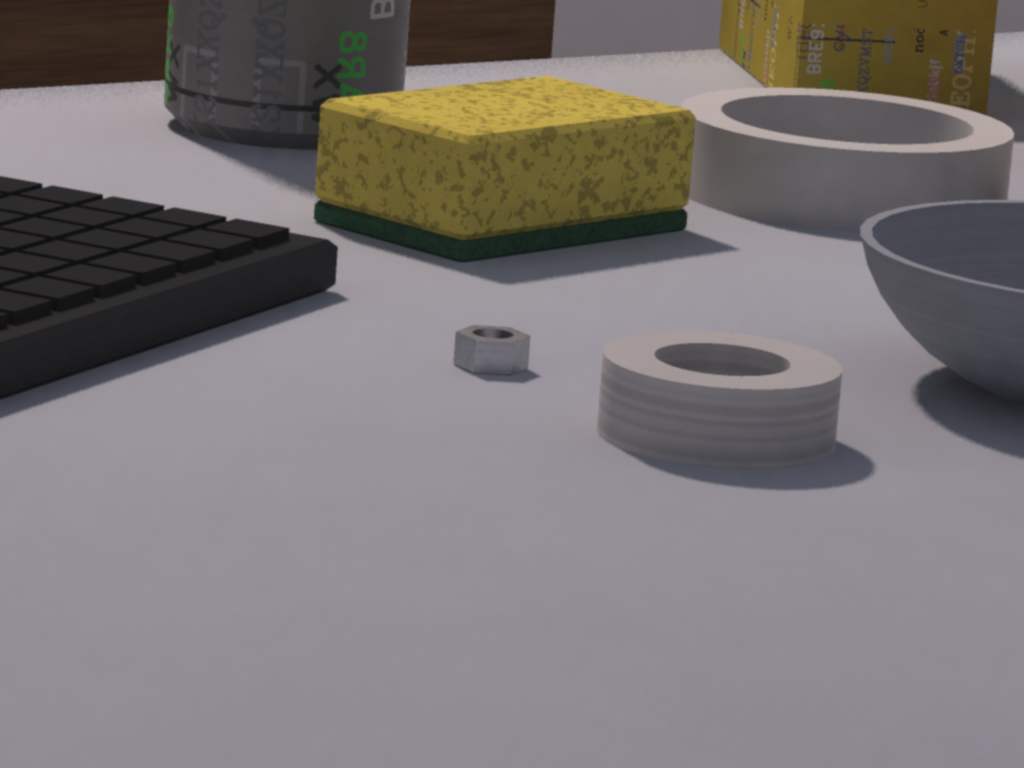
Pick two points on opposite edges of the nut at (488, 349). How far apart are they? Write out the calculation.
Actual size ≈ 1.8 cm
Edge pixels: (454, 348), (528, 352)
Apparent size = √((528 − 454)² + (352 − 348)²) = 74 px
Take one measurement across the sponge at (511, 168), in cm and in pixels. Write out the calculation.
Actual size ≈ 10.9 cm
Edge pixels: (315, 189), (692, 149)
Apparent size = √((692 − 315)² + (189 − 149)²) = 379 px
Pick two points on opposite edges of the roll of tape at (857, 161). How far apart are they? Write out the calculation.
Actual size ≈ 9.4 cm
Edge pixels: (693, 148), (1009, 174)
Apparent size = √((1009 − 693)² + (174 − 148)²) = 317 px
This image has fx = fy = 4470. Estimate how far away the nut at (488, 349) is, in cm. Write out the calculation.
Distance = focal length × actual size / apparent size = 4470 × 1.8 / 74 = 108.7 cm
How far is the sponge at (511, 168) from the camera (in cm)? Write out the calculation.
Distance = focal length × actual size / apparent size = 4470 × 10.9 / 379 = 128.6 cm
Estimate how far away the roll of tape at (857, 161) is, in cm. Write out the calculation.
Distance = focal length × actual size / apparent size = 4470 × 9.4 / 317 = 132.5 cm
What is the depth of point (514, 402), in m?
1.068
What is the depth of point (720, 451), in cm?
102.0
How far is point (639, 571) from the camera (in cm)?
93.4
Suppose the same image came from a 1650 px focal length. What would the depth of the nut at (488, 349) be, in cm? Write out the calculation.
Distance = focal length × actual size / apparent size = 1650 × 1.8 / 74 = 40.1 cm
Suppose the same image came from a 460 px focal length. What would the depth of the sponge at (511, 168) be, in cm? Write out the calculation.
Distance = focal length × actual size / apparent size = 460 × 10.9 / 379 = 13.2 cm
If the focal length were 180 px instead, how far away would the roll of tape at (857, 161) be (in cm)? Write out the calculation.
Distance = focal length × actual size / apparent size = 180 × 9.4 / 317 = 5.3 cm
